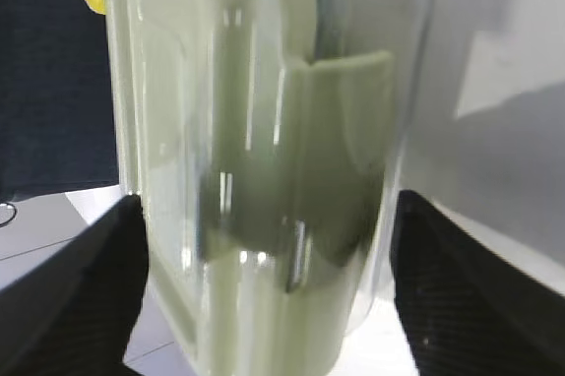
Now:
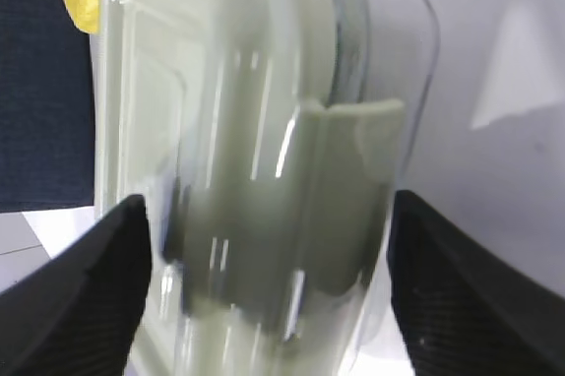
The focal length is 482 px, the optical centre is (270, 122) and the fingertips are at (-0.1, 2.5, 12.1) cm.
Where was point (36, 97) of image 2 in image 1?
[64, 83]
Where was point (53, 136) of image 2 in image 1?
[83, 119]
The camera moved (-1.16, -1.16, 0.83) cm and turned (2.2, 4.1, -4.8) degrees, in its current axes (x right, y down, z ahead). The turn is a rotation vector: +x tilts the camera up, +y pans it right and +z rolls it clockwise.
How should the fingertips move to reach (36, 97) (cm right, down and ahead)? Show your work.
In image 1: (64, 83)
Lens distortion: small
Without the rotation = (64, 83) rotated by (-2.2, -4.1, 4.8) degrees = (26, 81)
Parallax in y = 81 − 97 = -16 px
Pixels from centre = 81 − 122 = -41 px
Depth = (focal length × move down − pixels from centre × move ahead) / parallax = (482 × (-1.16) − (-41) × 0.83) / (-16) = (-559.12 − (-34.03)) / (-16) = -525.09 / (-16) = 32.8 cm
Right of the camera = (x − centre x) × depth / focal length = (36 − 270) × 32.8 / 482 = -15.9 cm
Down from the camera = (y − centre y) × depth / focal length = (97 − 122) × 32.8 / 482 = -1.7 cm
From the fingertips = (right, down, depth) − fingertips = (-15.9, -1.7, 32.8) − (-0.1, 2.5, 12.1) = (-15.8, -4.2, 20.7) cm
Is that point where the fingertips would close? no
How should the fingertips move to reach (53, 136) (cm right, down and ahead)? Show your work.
In image 1: (83, 119)
Lens distortion: small
Without the rotation = (83, 119) rotated by (-2.2, -4.1, 4.8) degrees = (42, 120)
Parallax in y = 120 − 136 = -16 px
Pixels from centre = 120 − 122 = -2 px
Depth = (focal length × move down − pixels from centre × move ahead) / parallax = (482 × (-1.16) − (-2) × 0.83) / (-16) = (-559.12 − (-1.66)) / (-16) = -557.46 / (-16) = 34.8 cm
Right of the camera = (x − centre x) × depth / focal length = (53 − 270) × 34.8 / 482 = -15.7 cm
Down from the camera = (y − centre y) × depth / focal length = (136 − 122) × 34.8 / 482 = 1.0 cm
From the fingertips = (right, down, depth) − fingertips = (-15.7, 1.0, 34.8) − (-0.1, 2.5, 12.1) = (-15.6, -1.5, 22.7) cm
Is that point where the fingertips would close? no
